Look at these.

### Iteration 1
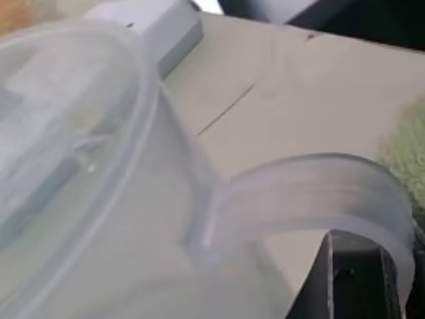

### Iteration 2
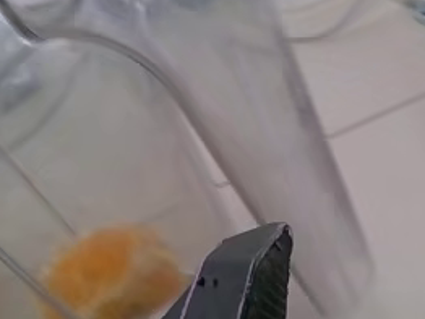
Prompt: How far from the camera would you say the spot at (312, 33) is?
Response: I'd estimate 0.424m.

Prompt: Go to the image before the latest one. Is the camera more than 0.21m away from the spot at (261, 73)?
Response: yes

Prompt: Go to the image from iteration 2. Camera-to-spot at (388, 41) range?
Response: The camera is 0.383m from the spot at (388, 41).

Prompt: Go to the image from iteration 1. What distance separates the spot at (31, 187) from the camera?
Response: The camera is 0.270m from the spot at (31, 187).

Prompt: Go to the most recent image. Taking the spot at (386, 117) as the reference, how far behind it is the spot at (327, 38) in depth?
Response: Around 0.084m, I think.

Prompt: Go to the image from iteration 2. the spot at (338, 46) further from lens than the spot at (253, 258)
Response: yes

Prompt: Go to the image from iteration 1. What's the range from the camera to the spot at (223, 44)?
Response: 0.383m.

